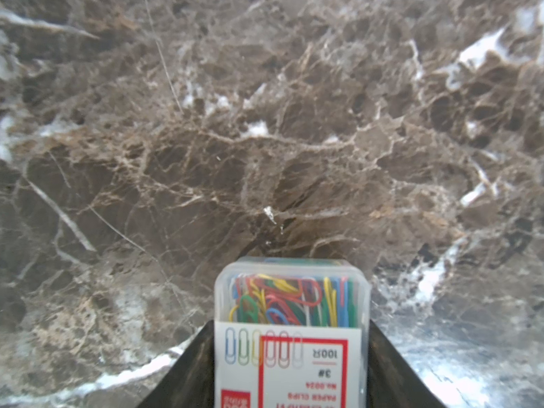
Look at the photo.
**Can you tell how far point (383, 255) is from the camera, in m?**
Its depth is about 0.093 m.

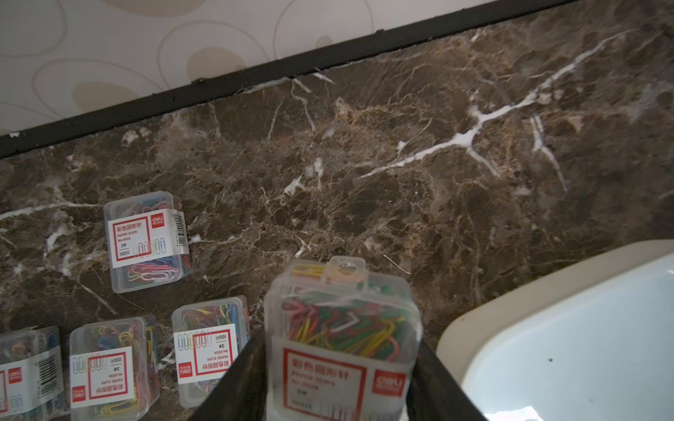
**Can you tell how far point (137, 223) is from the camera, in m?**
Its depth is about 0.187 m.

